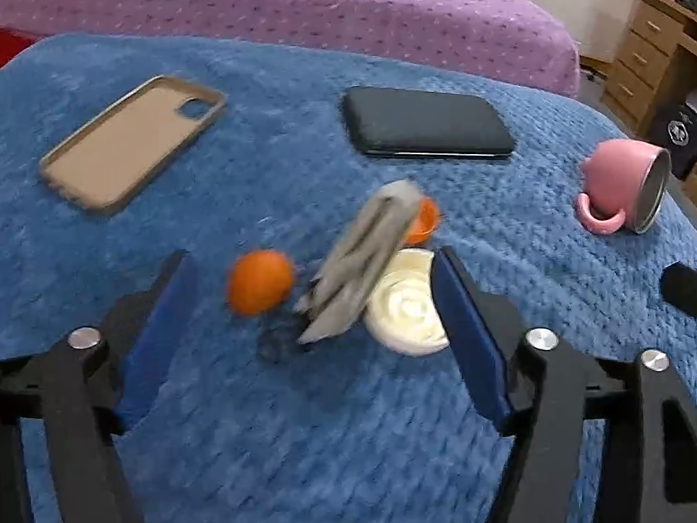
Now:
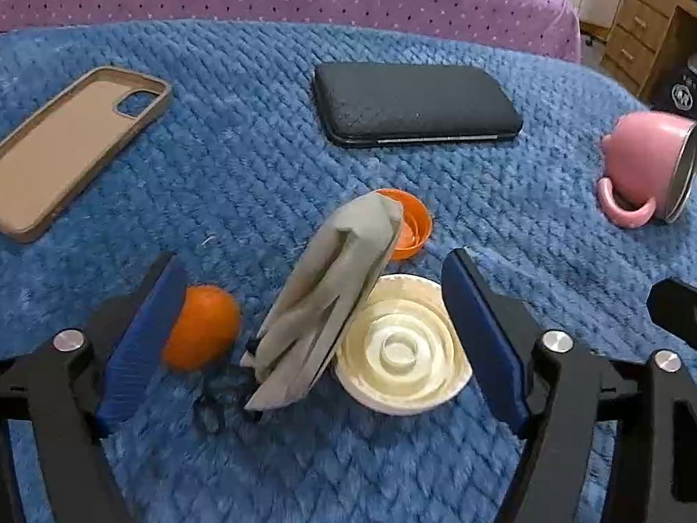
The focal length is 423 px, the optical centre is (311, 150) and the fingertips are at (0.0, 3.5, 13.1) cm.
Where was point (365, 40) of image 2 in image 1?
[386, 68]
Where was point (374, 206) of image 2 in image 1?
[404, 187]
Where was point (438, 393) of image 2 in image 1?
[442, 340]
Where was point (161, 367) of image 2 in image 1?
[229, 313]
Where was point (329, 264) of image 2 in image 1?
[373, 224]
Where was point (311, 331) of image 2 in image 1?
[352, 280]
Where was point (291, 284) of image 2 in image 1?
[348, 239]
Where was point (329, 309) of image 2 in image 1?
[367, 263]
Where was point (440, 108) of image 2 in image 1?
[448, 128]
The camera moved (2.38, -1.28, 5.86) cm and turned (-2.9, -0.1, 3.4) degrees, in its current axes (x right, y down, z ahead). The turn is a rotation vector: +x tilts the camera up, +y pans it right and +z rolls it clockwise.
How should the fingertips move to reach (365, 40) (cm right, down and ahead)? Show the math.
In image 1: (386, 68)
Lens distortion: small
Corrected for the turn = (386, 68) rotated by (2.9, 0.1, -3.4) degrees = (382, 41)
Disparity in x = 382 - 365 = 17 px
Pixels from centre = 382 - 311 = 71 px
Depth = (focal length * move right - pixels from centre * move ahead) / disparity = (423 * 2.38 - 71 * 5.86) / 17 = (1006.74 - 416.06) / 17 = 590.68 / 17 = 34.7 cm
Right of the camera: about 4.6 cm
Down from the camera: about -9.2 cm
From the fingertips = (right, down, depth) - fingertips = (4.6, -9.2, 34.7) - (0.0, 3.5, 13.1) = (4.6, -12.7, 21.6) cm
Between the fingers? no
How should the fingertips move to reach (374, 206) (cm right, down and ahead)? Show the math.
In image 1: (404, 187)
Lens distortion: small
Corrected for the turn = (404, 187) rotated by (2.9, 0.1, -3.4) degrees = (406, 160)
Disparity in y = 160 - 206 = -46 px
Pixels from centre = 160 - 150 = 10 px
Depth = (focal length * move down - pixels from centre * move ahead) / disparity = (423 * (-1.28) - 10 * 5.86) / (-46) = (-541.44 - 58.6) / (-46) = -600.04 / (-46) = 13.0 cm
Right of the camera = (x - centre x) * depth / focal length = (374 - 311) * 13.0 / 423 = 1.9 cm
Down from the camera = (y - centre y) * depth / focal length = (206 - 150) * 13.0 / 423 = 1.7 cm
From the fingertips = (right, down, depth) - fingertips = (1.9, 1.7, 13.0) - (0.0, 3.5, 13.1) = (1.9, -1.8, -0.1) cm
Between the fingers? maybe
